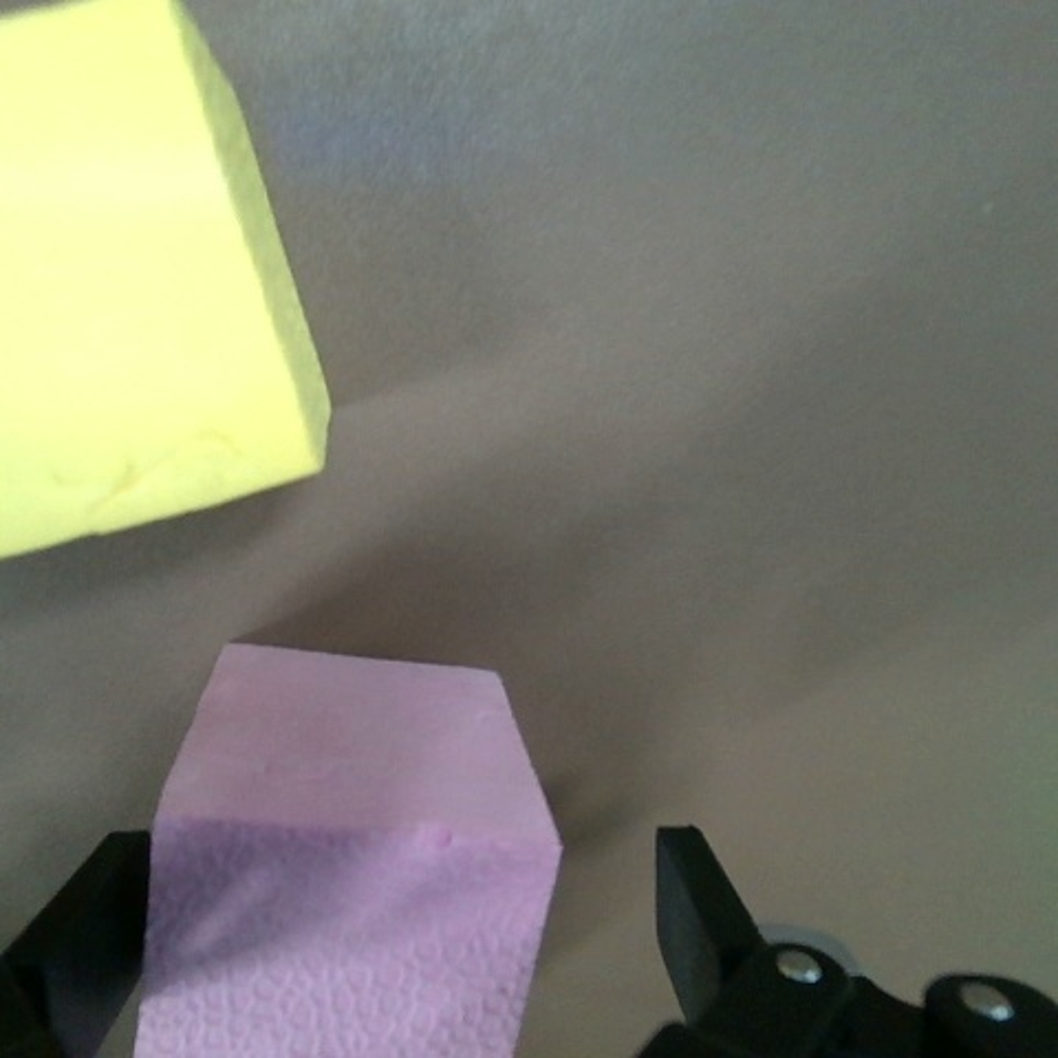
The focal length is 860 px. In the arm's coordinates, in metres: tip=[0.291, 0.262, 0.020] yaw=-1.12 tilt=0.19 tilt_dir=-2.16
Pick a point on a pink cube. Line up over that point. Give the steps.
Pink cube: pixel (349, 882)
Where the gripper would land: (407, 843)
Error right in the image ≈ -0.011 m
Error up in the image ≈ 0.017 m, ignoring height (the point only appears below the landing spot because of the viewpoint)
Image right, in the arm's axes = (cos(yaw), sin(yaw)) = (cos(-1.12), sin(-1.12)) = (0.436, -0.900)
Image up, in the arm's axes = (-sin(yaw), cos(yaw)) = (0.900, 0.436)
Move = error right · image right + error up · image up = -0.011 · (0.436, -0.900) + 0.017 · (0.900, 0.436) = (0.011, 0.017) m
Target = tip + move = (0.291, 0.262) + (0.011, 0.017) = (0.302, 0.279) m
Length of the move = √(0.011² + 0.017²) = 0.02025 m
Lined up to begin with (within 0.02 m)? 0.02025 ≥ 0.02, so no
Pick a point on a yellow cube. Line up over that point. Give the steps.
Yellow cube: pixel (29, 287)
Where the gripper would land: (407, 843)
Error right in the image ≈ -0.045 m
Error up in the image ≈ 0.103 m
Image right, in the arm's axes = (cos(yaw), sin(yaw)) = (cos(-1.12), sin(-1.12)) = (0.436, -0.900)
Image up, in the arm's axes = (-sin(yaw), cos(yaw)) = (0.900, 0.436)
Move = error right · image right + error up · image up = -0.045 · (0.436, -0.900) + 0.103 · (0.900, 0.436) = (0.073, 0.085) m
Target = tip + move = (0.291, 0.262) + (0.073, 0.085) = (0.364, 0.347) m
Length of the move = √(0.073² + 0.085²) = 0.112 m
Lined up to begin with (within 0.02 m)? 0.112 ≥ 0.02, so no
